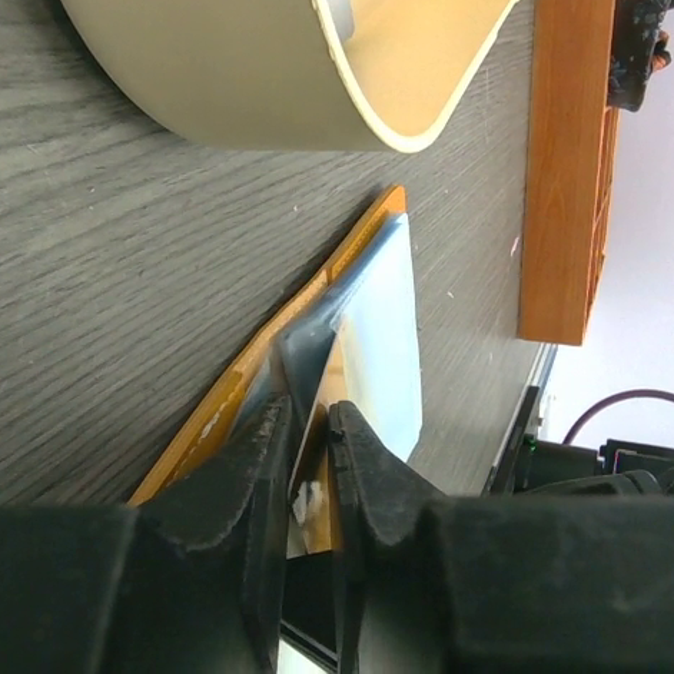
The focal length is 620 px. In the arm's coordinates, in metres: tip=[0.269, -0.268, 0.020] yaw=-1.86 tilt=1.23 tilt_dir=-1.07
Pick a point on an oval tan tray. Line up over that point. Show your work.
Oval tan tray: at (229, 59)
Where the gripper would land: (305, 408)
Error right in the picture ≈ -0.063 m
Error up in the picture ≈ 0.061 m
Picture right, in the arm's axes = (cos(yaw), sin(yaw)) = (cos(-1.86), sin(-1.86)) = (-0.285, -0.958)
Picture up, in the arm's axes = (-sin(yaw), cos(yaw)) = (0.958, -0.285)
Move = error right · picture right + error up · picture up = -0.063 · (-0.285, -0.958) + 0.061 · (0.958, -0.285) = (0.076, 0.043) m
Goal = tip + move = (0.269, -0.268) + (0.076, 0.043) = (0.345, -0.225) m
Length of the move = √(0.076² + 0.043²) = 0.087 m
Lined up to begin with (within 0.02 m)? 0.087 ≥ 0.02, so no
